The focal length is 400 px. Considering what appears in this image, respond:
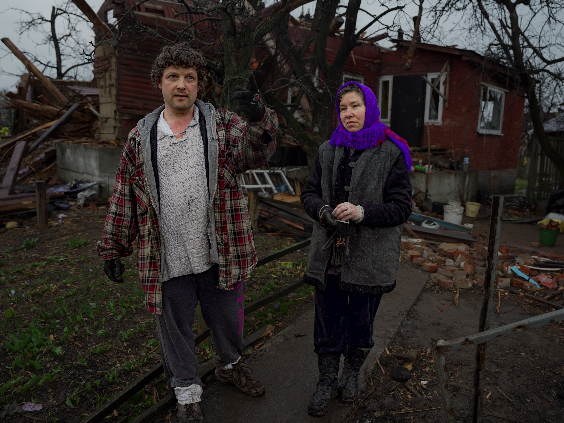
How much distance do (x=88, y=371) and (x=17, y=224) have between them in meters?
5.51

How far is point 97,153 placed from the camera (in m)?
8.93

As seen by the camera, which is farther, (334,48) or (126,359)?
(334,48)

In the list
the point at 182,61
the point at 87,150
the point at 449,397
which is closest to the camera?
the point at 449,397

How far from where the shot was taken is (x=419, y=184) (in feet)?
35.4

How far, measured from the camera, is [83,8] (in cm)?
835

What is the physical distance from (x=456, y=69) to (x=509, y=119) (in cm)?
407

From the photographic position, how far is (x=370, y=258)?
224cm

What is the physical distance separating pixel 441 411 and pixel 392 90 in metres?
12.5

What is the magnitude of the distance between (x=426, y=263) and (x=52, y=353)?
14.3 feet

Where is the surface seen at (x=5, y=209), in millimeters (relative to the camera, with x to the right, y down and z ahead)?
(-5200, -29, 7622)

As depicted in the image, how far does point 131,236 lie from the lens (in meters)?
2.36

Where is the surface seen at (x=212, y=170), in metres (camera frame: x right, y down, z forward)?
(-0.39, -0.23, 2.25)

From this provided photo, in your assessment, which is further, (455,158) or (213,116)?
(455,158)

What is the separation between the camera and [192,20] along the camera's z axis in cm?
498

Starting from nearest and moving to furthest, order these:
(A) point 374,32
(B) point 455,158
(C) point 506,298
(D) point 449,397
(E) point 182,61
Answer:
(D) point 449,397 < (E) point 182,61 < (C) point 506,298 < (A) point 374,32 < (B) point 455,158

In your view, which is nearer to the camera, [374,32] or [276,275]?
[276,275]

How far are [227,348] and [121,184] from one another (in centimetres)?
119

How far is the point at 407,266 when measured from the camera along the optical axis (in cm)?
532

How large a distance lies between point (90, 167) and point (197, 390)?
8246 millimetres

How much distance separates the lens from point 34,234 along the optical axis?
23.0 ft

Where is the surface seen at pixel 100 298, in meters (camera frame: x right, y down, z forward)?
(-2.03, 0.97, 4.51)

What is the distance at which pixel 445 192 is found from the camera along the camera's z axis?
1132 centimetres
